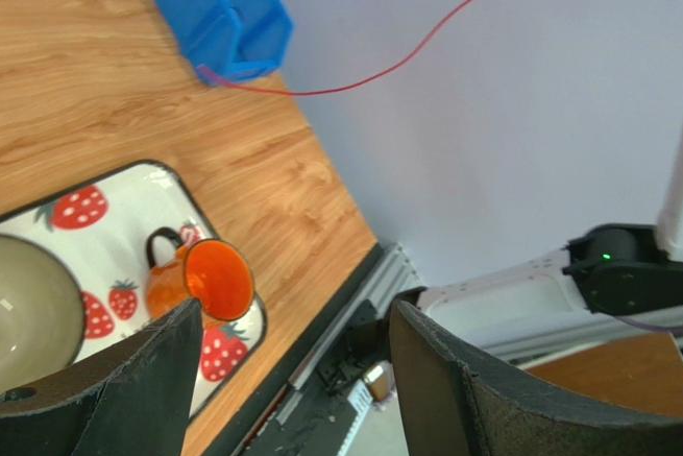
To get the orange mug farther from the gripper, should someone slide it right or left in the camera image?
Left
Is it false that the orange mug sits left of the photo's centre?
No
If you push the tray at (93, 221) toward the centre of the photo, on which side of it are you, right or left?
Left
